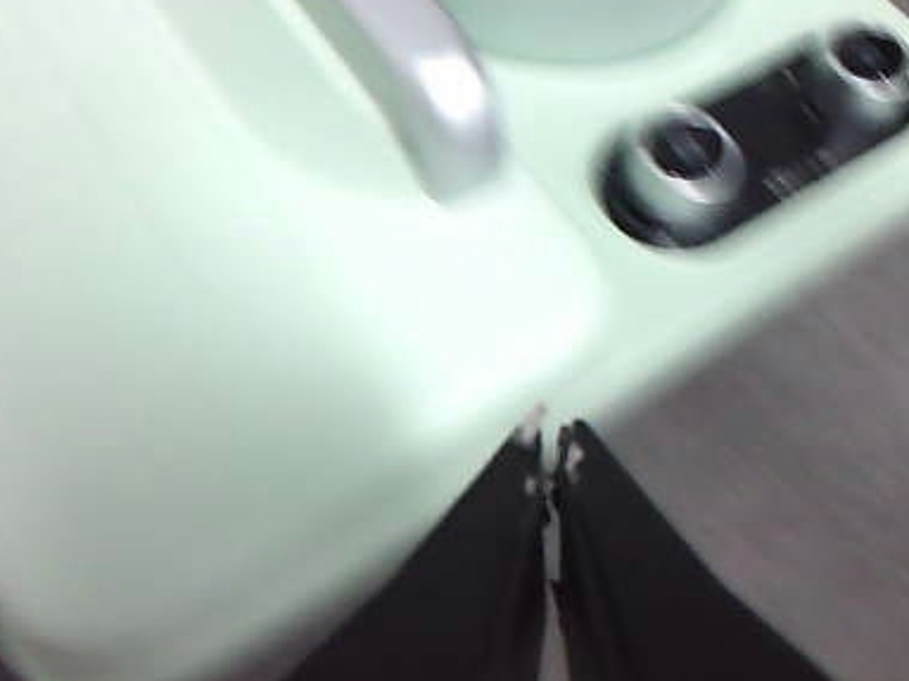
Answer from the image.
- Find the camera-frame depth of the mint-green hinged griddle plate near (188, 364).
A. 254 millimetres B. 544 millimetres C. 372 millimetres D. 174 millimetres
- A. 254 millimetres
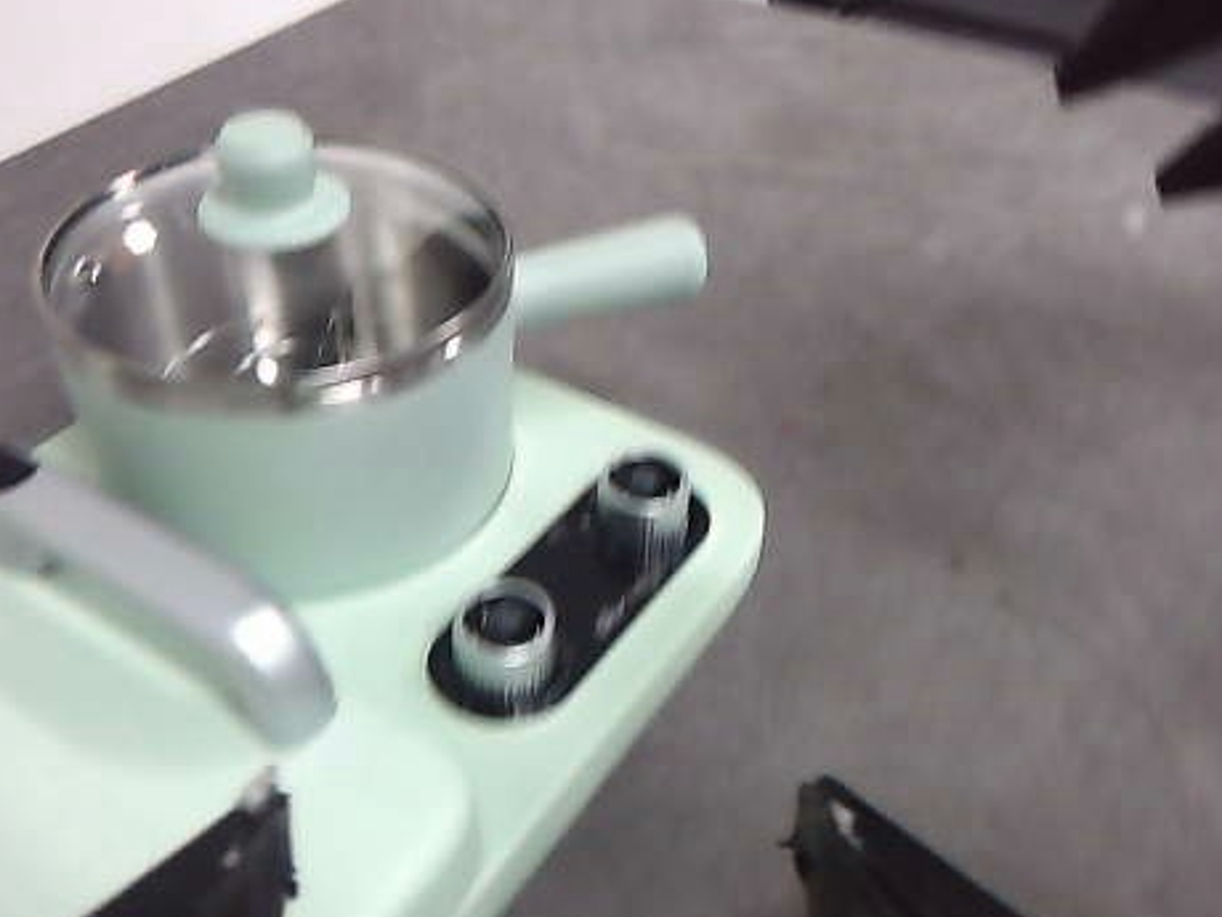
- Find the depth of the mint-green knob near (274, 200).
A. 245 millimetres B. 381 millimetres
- B. 381 millimetres
